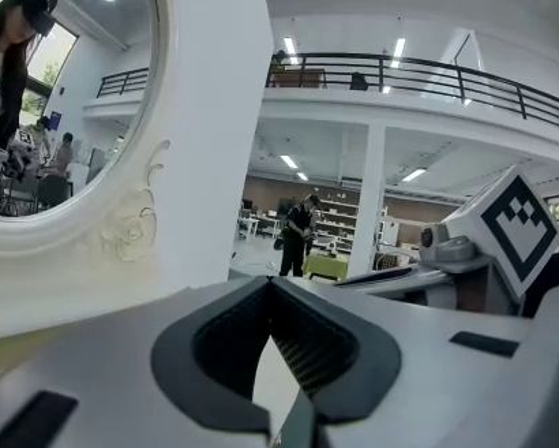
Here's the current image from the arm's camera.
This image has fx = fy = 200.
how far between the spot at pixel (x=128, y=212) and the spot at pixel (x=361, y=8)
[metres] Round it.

roughly 4.82 metres

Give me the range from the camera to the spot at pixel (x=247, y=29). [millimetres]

roughly 625 millimetres

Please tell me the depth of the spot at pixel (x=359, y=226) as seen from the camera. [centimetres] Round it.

roughly 257 centimetres

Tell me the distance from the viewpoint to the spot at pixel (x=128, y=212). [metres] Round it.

roughly 0.39 metres

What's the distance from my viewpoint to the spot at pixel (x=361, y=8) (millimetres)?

roughly 2389 millimetres

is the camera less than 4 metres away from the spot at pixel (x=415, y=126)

yes

